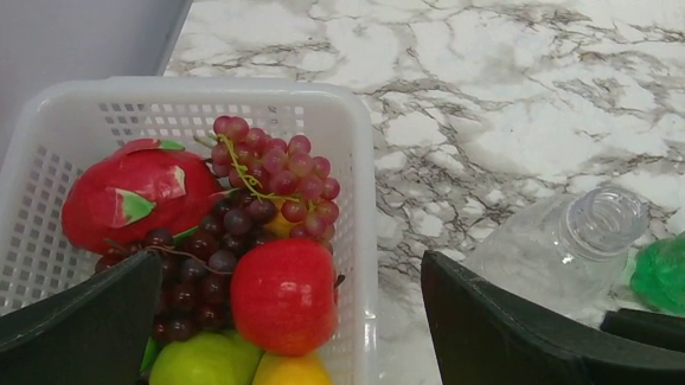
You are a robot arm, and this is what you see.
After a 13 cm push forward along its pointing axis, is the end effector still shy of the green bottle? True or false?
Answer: false
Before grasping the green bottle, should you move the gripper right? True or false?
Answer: true
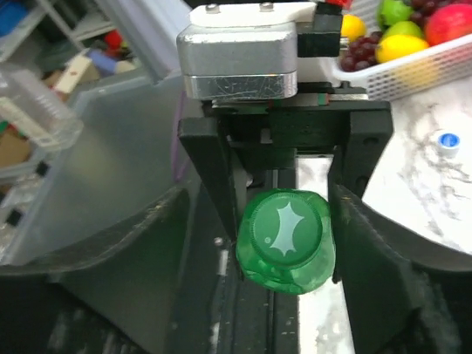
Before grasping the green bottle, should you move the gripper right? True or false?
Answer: true
